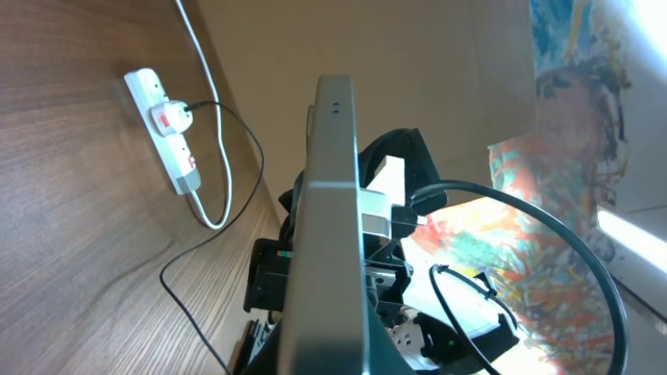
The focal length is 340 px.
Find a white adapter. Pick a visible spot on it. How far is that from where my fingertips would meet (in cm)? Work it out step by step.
Where the fingertips would meet: at (330, 308), depth ≈ 9.5 cm
White adapter: at (168, 120), depth ≈ 50.2 cm
Forward = object depth − fingertip depth = 50.2 − 9.5 = 40.7 cm
Right of the fingertips ≈ -24.7 cm
Down from the fingertips ≈ -13.6 cm
Straight-line distance = √(forward² + right² + down²) = √(40.7² + (-24.7)² + (-13.6)²) = 49.5 cm
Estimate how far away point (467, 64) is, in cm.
84.8
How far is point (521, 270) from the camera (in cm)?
319.3
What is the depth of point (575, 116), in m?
2.528
